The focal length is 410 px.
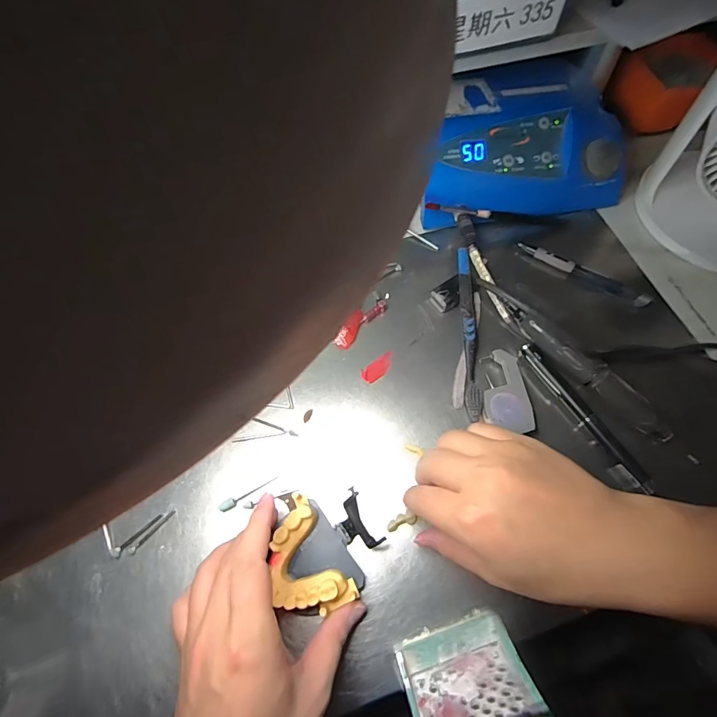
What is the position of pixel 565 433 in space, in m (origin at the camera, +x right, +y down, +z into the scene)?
(0.178, 0.064, 0.344)

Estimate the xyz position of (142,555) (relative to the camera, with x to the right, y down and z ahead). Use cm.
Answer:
(-15.7, 14.4, 30.7)

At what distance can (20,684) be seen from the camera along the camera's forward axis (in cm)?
27.4

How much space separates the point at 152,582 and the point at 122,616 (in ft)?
0.087

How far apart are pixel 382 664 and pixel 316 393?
20.3 cm

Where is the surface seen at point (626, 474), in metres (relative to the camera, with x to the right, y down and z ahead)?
(0.211, 0.092, 0.313)

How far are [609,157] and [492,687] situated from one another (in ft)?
1.569

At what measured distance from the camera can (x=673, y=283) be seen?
0.403m

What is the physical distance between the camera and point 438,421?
0.347m

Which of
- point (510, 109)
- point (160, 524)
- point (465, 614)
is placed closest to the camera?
point (465, 614)

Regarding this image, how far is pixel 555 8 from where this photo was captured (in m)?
0.331

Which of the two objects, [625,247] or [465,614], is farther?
[625,247]

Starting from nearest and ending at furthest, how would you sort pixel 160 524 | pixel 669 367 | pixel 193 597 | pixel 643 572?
pixel 643 572
pixel 193 597
pixel 160 524
pixel 669 367

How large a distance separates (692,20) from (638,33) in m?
0.053

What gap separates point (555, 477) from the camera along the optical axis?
22.0cm

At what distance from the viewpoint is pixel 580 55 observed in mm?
458

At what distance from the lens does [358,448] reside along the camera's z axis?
1.126 feet

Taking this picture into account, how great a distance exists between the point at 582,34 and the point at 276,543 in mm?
511

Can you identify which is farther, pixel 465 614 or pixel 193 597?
pixel 465 614

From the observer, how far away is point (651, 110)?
0.479m

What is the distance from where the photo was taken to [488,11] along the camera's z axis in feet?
1.057

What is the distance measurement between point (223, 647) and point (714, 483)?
1.175 feet

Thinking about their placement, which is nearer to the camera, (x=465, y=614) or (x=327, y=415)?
(x=465, y=614)
